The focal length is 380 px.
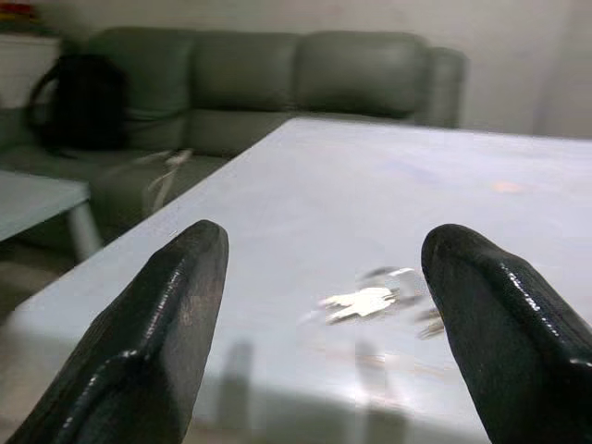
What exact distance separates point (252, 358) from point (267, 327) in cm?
2.7

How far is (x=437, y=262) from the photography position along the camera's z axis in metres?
0.097

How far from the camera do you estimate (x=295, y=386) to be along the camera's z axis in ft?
0.617

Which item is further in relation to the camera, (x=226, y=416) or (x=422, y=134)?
(x=422, y=134)

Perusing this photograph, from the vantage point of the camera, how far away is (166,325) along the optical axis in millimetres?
61

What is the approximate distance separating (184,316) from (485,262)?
0.059 metres

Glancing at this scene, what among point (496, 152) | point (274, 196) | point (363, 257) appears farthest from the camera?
point (496, 152)

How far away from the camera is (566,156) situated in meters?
0.811

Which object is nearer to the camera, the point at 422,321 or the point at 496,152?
the point at 422,321

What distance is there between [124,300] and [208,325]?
25 mm

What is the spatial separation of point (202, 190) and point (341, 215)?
17.1 cm

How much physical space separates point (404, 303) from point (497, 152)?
2.350 feet

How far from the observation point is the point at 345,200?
43.8 cm

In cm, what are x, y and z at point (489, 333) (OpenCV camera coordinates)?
(3.7, 2.2, 7.1)

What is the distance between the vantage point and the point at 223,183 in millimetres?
472

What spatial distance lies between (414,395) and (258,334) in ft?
0.301

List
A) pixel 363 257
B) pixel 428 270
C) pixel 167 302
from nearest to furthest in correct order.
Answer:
pixel 167 302, pixel 428 270, pixel 363 257

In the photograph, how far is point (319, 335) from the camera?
22.4 cm

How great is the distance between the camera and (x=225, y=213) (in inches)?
15.28

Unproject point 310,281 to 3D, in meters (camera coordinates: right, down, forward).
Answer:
(0.010, 0.047, 0.278)

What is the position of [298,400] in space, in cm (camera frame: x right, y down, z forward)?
(0.1, 8.8, 18.1)

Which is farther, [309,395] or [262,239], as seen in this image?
[262,239]

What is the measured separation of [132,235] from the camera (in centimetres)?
33.0
